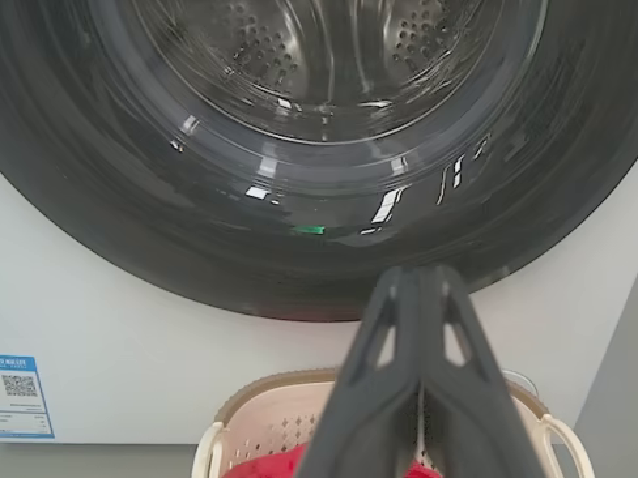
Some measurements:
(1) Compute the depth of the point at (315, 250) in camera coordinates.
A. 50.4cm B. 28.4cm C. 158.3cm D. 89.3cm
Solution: A. 50.4cm
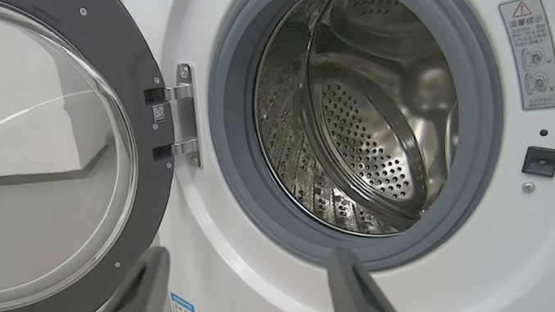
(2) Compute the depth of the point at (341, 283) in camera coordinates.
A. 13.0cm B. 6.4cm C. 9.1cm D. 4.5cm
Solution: C. 9.1cm
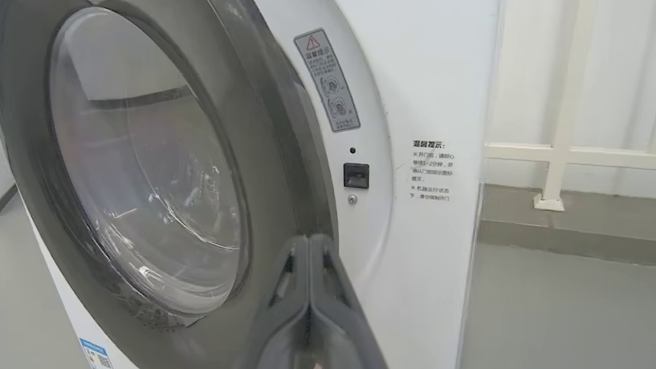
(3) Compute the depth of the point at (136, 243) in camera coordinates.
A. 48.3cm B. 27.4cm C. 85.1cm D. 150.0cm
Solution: A. 48.3cm
